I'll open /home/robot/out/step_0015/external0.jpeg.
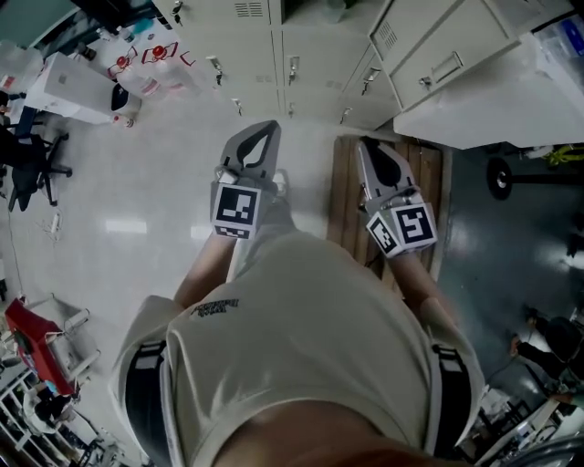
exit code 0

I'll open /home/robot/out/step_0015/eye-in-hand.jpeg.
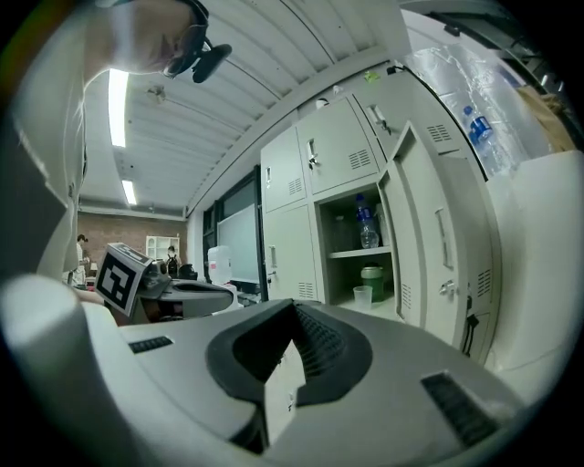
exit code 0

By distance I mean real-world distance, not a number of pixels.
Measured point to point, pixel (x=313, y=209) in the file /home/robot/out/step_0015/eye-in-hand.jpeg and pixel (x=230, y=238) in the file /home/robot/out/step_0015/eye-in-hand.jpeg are 2.34 meters apart.
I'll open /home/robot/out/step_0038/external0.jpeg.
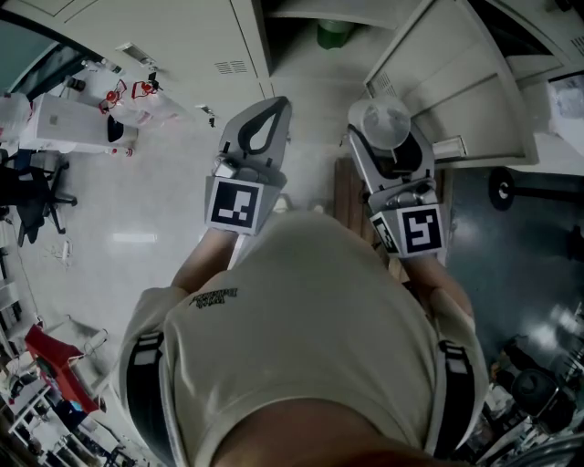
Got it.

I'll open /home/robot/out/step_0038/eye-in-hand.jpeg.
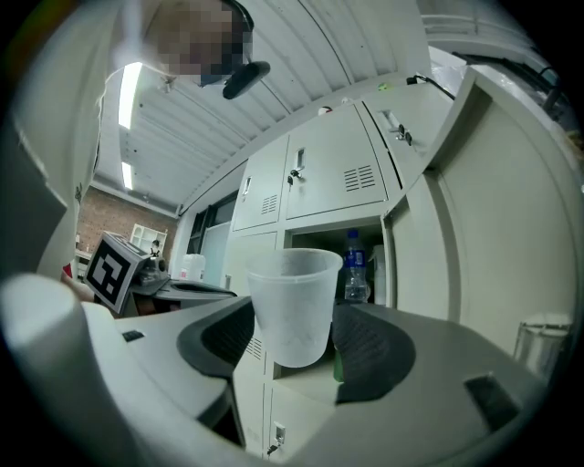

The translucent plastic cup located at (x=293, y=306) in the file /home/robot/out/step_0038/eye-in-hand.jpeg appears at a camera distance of 0.07 meters.
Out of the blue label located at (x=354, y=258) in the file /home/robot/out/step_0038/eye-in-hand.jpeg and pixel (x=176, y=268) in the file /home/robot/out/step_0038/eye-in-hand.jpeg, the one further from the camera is pixel (x=176, y=268) in the file /home/robot/out/step_0038/eye-in-hand.jpeg.
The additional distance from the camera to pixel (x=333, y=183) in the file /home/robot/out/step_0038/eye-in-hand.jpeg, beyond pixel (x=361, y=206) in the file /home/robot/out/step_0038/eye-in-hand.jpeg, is 0.06 meters.
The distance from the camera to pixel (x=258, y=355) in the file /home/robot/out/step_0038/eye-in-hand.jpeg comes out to 0.31 meters.
